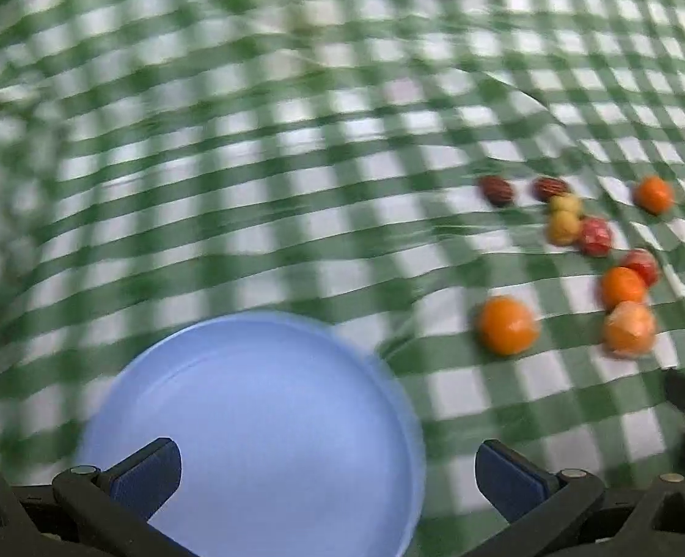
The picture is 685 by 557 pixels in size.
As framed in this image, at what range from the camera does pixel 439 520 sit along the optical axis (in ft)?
0.73

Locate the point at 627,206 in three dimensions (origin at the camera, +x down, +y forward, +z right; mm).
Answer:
(-76, 366, 268)

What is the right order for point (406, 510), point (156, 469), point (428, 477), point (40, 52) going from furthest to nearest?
point (40, 52), point (428, 477), point (406, 510), point (156, 469)

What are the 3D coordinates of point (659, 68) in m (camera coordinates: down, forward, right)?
(-0.303, 0.461, 0.432)

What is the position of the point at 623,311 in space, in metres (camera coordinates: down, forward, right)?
(0.017, 0.269, 0.193)

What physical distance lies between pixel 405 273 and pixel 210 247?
15.6 centimetres

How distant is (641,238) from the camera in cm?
33.9

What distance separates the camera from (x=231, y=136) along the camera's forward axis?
1.470 feet

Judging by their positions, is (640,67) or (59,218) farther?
(640,67)

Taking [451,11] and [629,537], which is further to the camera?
[451,11]

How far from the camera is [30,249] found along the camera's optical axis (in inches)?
14.38

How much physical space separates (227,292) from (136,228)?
12.3 cm

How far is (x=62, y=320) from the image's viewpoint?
1.034 ft

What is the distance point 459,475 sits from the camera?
240 mm

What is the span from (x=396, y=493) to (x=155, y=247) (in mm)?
274

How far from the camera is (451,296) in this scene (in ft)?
1.03

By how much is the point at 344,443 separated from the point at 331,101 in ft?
1.18

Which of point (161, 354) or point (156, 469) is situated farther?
point (161, 354)

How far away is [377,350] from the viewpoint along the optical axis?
0.965 feet

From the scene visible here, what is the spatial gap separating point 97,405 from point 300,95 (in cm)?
36.8

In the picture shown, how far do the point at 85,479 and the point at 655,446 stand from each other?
0.31 m

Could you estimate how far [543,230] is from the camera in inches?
13.88

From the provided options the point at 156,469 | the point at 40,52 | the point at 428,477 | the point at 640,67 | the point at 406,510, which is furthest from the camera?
the point at 640,67
